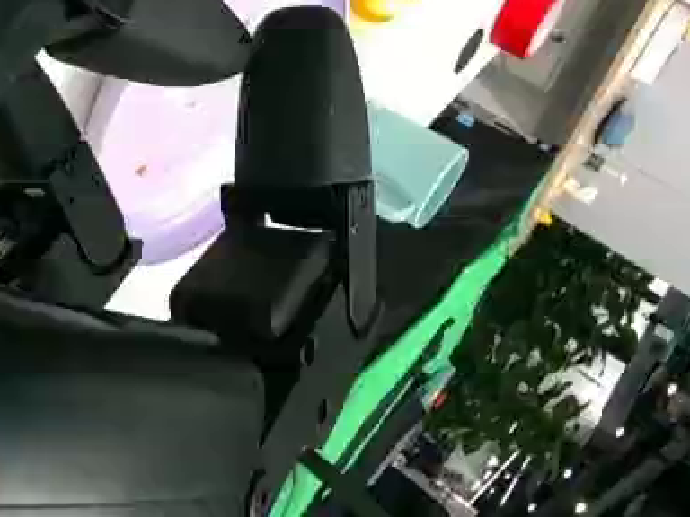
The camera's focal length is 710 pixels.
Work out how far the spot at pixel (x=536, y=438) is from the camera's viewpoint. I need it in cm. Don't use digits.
four hundred fifteen centimetres
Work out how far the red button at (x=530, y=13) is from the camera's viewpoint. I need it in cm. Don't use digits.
seventy-seven centimetres
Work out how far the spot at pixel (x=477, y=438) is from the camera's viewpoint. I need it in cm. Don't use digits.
four hundred four centimetres
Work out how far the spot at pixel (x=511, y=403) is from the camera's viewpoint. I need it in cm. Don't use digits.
four hundred four centimetres
